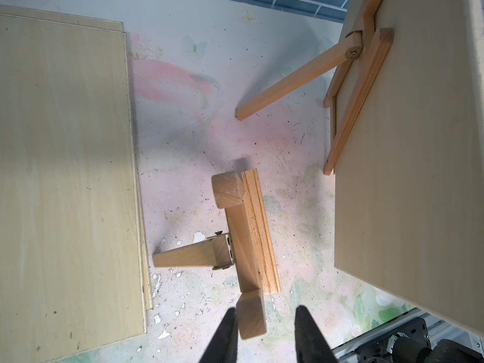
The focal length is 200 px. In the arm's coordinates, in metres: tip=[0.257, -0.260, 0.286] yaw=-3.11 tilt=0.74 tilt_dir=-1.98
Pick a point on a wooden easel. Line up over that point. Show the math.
Wooden easel: at (237, 194)
Spot straight below the gripper: (255, 299)
Offset right in the picture ≈ -0.011 m
Offset up in the picture ≈ 0.052 m
Picture right, in the arm's axes = (cos(yaw), sin(yaw)) = (cos(-3.11), sin(-3.11)) = (-1.000, -0.032)
Picture up, in the arm's axes = (-sin(yaw), cos(yaw)) = (0.032, -1.000)
Move = offset right × picture right + offset up × picture up = -0.011 × (-1.000, -0.032) + 0.052 × (0.032, -1.000) = (0.013, -0.052) m
Target = tip + move = (0.257, -0.260) + (0.013, -0.052) = (0.270, -0.312) m
Length of the move = √(0.013² + (-0.052)²) = 0.054 m
Lined up already (within 0.02 m)? 0.054 ≥ 0.02, so no
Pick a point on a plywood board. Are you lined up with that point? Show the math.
Plywood board: at (63, 296)
Spot straight below the gripper: (255, 299)
Offset right in the picture ≈ -0.184 m
Offset up in the picture ≈ -0.043 m
Picture right, in the arm's axes = (cos(yaw), sin(yaw)) = (cos(-3.11), sin(-3.11)) = (-1.000, -0.032)
Picture up, in the arm's axes = (-sin(yaw), cos(yaw)) = (0.032, -1.000)
Move = offset right × picture right + offset up × picture up = -0.184 × (-1.000, -0.032) + (-0.043) × (0.032, -1.000) = (0.183, 0.049) m
Target = tip + move = (0.257, -0.260) + (0.183, 0.049) = (0.440, -0.211) m
Length of the move = √(0.183² + 0.049²) = 0.189 m
Lined up (within 0.02 m)? 0.189 ≥ 0.02, so no
